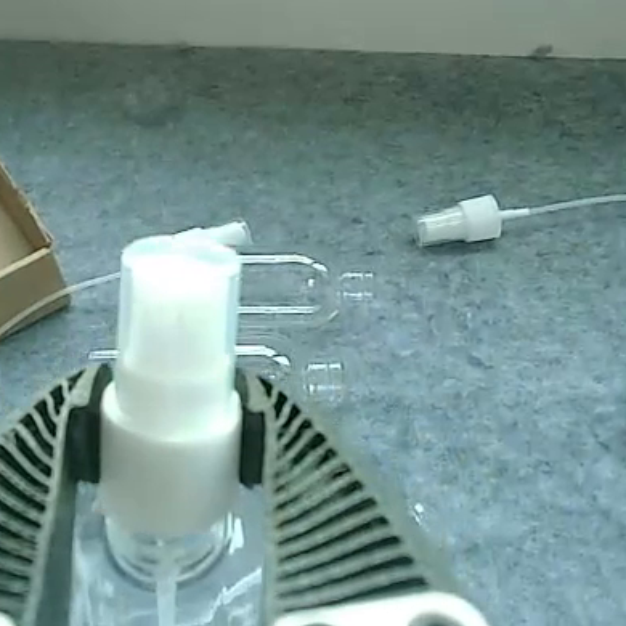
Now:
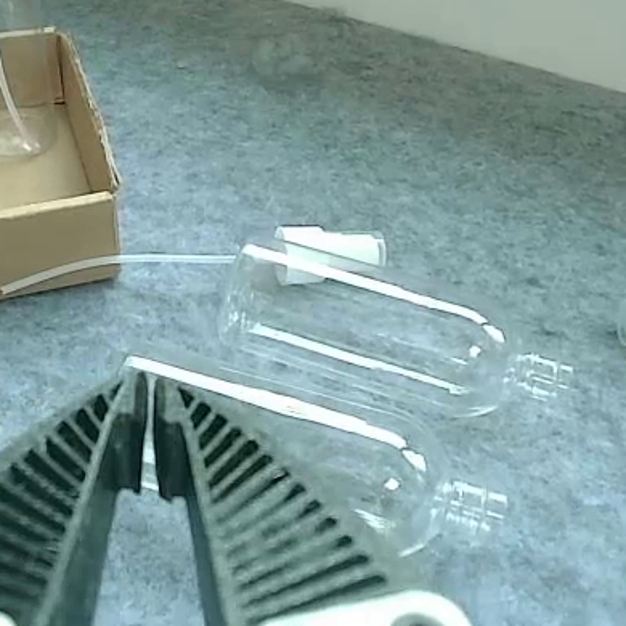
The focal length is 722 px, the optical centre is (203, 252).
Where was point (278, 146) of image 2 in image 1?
[161, 171]
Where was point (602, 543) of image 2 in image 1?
[416, 375]
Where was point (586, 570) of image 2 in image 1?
[408, 394]
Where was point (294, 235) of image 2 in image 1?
[183, 238]
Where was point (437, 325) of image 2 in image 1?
[289, 272]
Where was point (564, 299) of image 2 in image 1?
[378, 226]
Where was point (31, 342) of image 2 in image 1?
[23, 366]
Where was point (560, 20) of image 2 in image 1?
[344, 12]
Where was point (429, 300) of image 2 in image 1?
[288, 254]
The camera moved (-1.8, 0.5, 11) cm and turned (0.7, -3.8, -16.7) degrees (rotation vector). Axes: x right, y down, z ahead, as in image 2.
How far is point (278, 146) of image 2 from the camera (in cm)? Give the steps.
Same point in image 1: (161, 171)
Lens distortion: small
Without the rotation = (161, 171) rotated by (-0.7, 3.8, 16.7) degrees = (232, 178)
Disparity in x = 232 − 278 = -46 px
Pixels from centre = 232 − 203 = 29 px
Depth = (focal length × move right − pixels from centre × move ahead) ÷ disparity = (722 × (-1.8) − 29 × 11) ÷ (-46) = (-1299.6 − 319) ÷ (-46) = -1618.6 ÷ (-46) = 35.2 cm
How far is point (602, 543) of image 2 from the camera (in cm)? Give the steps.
Same point in image 1: (416, 375)
Lens distortion: small
Without the rotation = (416, 375) rotated by (-0.7, 3.8, 16.7) degrees = (422, 451)
Disparity in x = 422 − 602 = -180 px
Pixels from centre = 422 − 203 = 219 px
Depth = (focal length × move right − pixels from centre × move ahead) ÷ disparity = (722 × (-1.8) − 219 × 11) ÷ (-180) = (-1299.6 − 2409) ÷ (-180) = -3708.6 ÷ (-180) = 20.6 cm
